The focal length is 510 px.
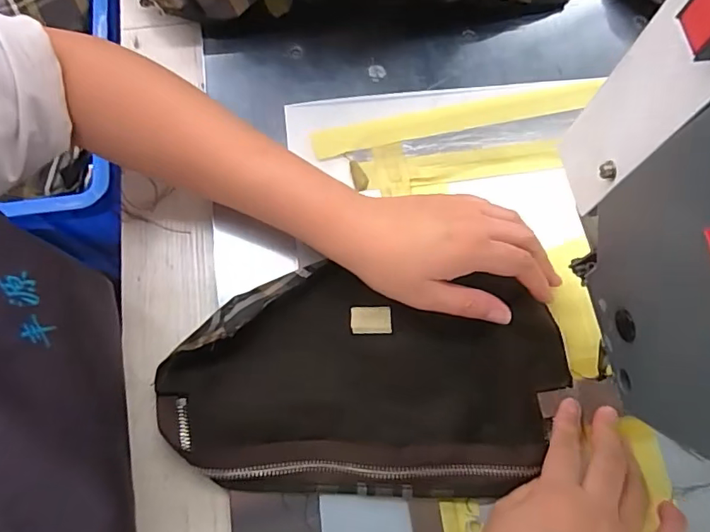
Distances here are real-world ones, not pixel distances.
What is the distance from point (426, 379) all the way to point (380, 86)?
235mm

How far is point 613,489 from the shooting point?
0.891ft

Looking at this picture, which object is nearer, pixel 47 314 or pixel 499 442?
pixel 47 314

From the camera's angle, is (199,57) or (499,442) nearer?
(499,442)

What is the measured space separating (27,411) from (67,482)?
0.038 m

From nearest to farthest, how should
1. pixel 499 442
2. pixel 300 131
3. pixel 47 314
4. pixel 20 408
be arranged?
1. pixel 20 408
2. pixel 47 314
3. pixel 499 442
4. pixel 300 131

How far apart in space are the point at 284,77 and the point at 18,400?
0.305 metres

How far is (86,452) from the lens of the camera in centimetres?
24.9

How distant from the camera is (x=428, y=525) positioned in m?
0.319

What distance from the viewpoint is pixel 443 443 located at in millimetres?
320

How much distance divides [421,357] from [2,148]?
0.912ft

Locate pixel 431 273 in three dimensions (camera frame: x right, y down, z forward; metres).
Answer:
(0.047, 0.005, 0.310)

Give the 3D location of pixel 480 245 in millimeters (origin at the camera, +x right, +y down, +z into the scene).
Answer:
(77, -13, 309)

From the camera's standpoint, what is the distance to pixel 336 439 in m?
0.321

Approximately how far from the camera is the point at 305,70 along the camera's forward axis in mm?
425

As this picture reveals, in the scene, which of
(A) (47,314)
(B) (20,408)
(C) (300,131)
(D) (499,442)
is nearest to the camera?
(B) (20,408)

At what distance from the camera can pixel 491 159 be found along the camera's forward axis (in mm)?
393

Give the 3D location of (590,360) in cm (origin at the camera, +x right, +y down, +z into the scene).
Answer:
(16.1, 6.5, 34.6)

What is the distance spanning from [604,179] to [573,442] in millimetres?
160

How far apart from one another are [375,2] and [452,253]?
27.8 centimetres

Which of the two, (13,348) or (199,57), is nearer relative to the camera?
(13,348)

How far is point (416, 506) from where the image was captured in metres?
0.321

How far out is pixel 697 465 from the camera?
12.86 inches
